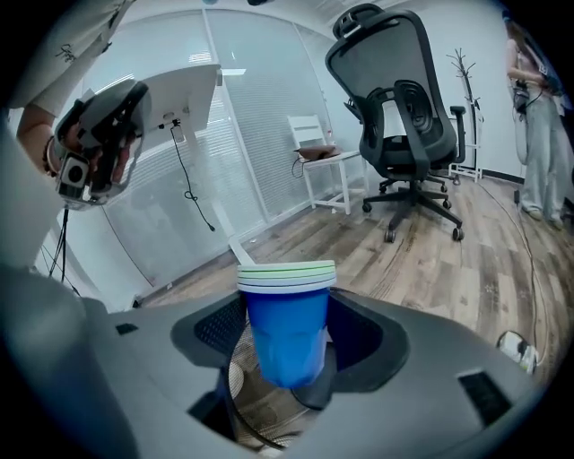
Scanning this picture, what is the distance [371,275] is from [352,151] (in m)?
0.937

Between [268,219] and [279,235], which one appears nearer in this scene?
[279,235]

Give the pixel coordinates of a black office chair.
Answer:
[400,125]

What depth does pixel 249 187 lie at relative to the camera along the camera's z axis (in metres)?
1.020

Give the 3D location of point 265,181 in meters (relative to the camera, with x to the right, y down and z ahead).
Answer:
(-0.165, -0.361, 1.071)

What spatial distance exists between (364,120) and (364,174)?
566mm

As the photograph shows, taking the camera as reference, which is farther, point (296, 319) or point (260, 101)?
point (260, 101)

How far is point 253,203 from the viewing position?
41.96 inches

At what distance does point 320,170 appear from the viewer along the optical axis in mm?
1398

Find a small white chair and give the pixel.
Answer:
[323, 169]

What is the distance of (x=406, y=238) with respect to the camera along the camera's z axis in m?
0.570

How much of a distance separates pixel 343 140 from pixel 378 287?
1.719m

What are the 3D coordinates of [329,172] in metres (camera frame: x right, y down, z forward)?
(0.508, -0.618, 1.477)

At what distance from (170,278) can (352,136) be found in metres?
2.519

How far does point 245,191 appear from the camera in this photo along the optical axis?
3.309 feet

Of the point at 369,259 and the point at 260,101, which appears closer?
the point at 369,259

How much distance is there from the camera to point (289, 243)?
0.871 metres

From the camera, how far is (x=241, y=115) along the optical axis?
824mm

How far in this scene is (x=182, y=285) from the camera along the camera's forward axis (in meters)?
0.731
